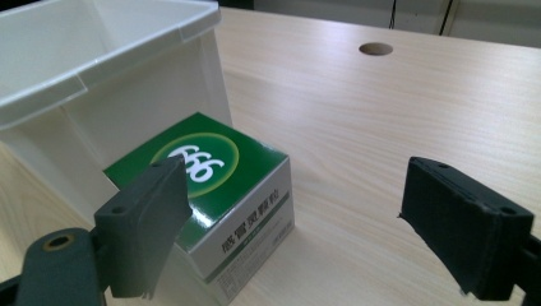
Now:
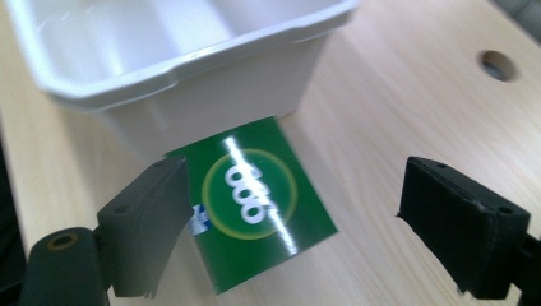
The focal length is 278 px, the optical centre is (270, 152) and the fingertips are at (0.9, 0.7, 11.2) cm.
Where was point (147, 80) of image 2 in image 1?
[59, 83]
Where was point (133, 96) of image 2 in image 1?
[48, 103]
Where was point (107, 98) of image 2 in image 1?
[22, 108]
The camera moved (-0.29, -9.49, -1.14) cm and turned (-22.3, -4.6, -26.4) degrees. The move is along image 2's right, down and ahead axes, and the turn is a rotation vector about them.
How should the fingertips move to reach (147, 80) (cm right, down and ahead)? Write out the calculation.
Same point in image 1: (59, 83)
Lens distortion: small
With the camera's turn undone = (59, 83) rotated by (22.3, 4.6, 26.4) degrees = (130, -151)
Disparity in y = -151 - 80 = -231 px
Pixels from centre = -151 - 152 = -303 px
Depth = (focal length × move down - pixels from centre × move ahead) / disparity = (278 × (-9.49) - (-303) × (-1.14)) / (-231) = (-2638.22 - 345.42) / (-231) = -2983.64 / (-231) = 12.9 cm
Right of the camera = (x - centre x) × depth / focal length = (147 - 270) × 12.9 / 278 = -5.7 cm
Down from the camera = (y - centre y) × depth / focal length = (80 - 152) × 12.9 / 278 = -3.3 cm
From the fingertips = (right, down, depth) - fingertips = (-5.7, -3.3, 12.9) - (0.9, 0.7, 11.2) = (-6.6, -4.0, 1.7) cm
Would the fingertips close on that exact spot? no
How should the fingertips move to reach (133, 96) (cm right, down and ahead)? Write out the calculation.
Same point in image 1: (48, 103)
Lens distortion: small
With the camera's turn undone = (48, 103) rotated by (22.3, 4.6, 26.4) degrees = (113, -127)
Disparity in y = -127 - 96 = -223 px
Pixels from centre = -127 - 152 = -279 px
Depth = (focal length × move down - pixels from centre × move ahead) / disparity = (278 × (-9.49) - (-279) × (-1.14)) / (-223) = (-2638.22 - 318.06) / (-223) = -2956.28 / (-223) = 13.3 cm
Right of the camera = (x - centre x) × depth / focal length = (133 - 270) × 13.3 / 278 = -6.6 cm
Down from the camera = (y - centre y) × depth / focal length = (96 - 152) × 13.3 / 278 = -2.7 cm
From the fingertips = (right, down, depth) - fingertips = (-6.6, -2.7, 13.3) - (0.9, 0.7, 11.2) = (-7.5, -3.4, 2.1) cm
Would the fingertips close on that exact spot? no
